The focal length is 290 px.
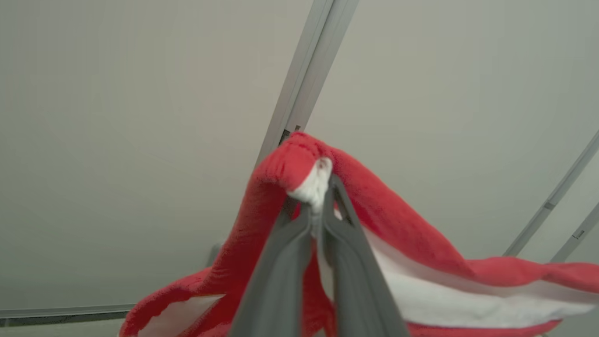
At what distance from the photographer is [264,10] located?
38.9 centimetres

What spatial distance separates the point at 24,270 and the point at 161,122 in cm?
32.2

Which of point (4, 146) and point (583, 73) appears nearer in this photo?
point (4, 146)

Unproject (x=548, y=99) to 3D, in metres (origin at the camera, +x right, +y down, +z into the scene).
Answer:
(0.669, -0.185, 0.695)

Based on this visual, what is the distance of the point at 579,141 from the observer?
860 mm

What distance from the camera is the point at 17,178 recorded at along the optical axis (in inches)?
15.27

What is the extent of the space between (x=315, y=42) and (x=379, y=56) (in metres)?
0.121

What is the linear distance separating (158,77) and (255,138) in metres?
0.161

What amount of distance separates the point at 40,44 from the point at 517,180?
3.638ft

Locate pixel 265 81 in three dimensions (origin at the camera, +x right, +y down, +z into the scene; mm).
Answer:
(-52, -132, 436)

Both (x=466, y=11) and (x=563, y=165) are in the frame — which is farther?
(x=563, y=165)

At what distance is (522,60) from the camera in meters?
0.594

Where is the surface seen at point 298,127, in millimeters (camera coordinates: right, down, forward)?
(-3, -70, 496)

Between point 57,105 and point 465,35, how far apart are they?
2.174ft

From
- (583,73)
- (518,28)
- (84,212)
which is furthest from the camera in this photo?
(583,73)

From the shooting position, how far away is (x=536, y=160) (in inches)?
32.00

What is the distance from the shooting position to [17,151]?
0.373 meters

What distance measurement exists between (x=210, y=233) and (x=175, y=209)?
3.23 inches

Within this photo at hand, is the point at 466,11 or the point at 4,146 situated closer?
the point at 4,146

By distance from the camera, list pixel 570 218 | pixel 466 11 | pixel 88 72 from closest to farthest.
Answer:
pixel 88 72
pixel 466 11
pixel 570 218

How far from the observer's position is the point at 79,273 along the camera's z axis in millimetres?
485

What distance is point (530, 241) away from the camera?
3.518 feet

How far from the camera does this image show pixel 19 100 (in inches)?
13.70
